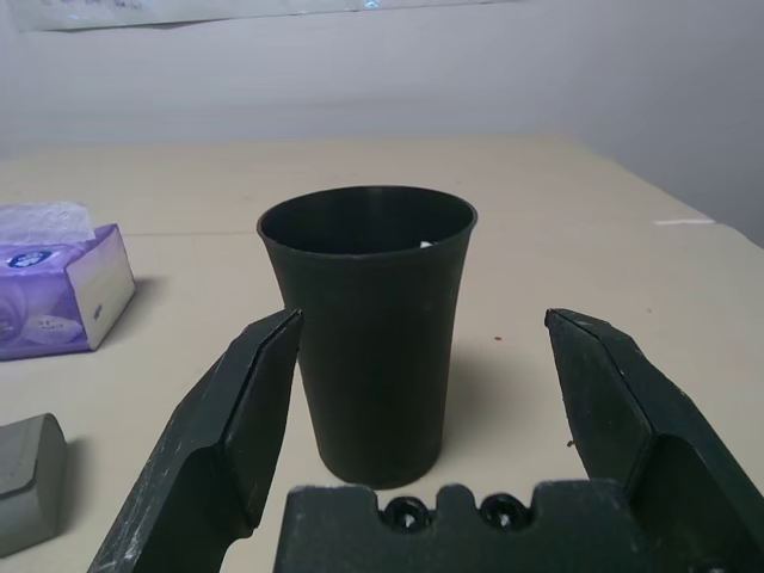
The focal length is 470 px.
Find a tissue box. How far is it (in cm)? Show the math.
Pixel: (65, 293)
Edges: (56, 244), (71, 351)
Size in the image = √((71 - 56)² + (351 - 244)²) = 108 px
Physical size ≈ 7.1 cm
Depth = focal length × physical size / size in the image = 470 × 7.1 / 108 = 30.9 cm
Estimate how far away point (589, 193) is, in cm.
59.6
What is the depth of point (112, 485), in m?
0.21
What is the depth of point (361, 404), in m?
0.18
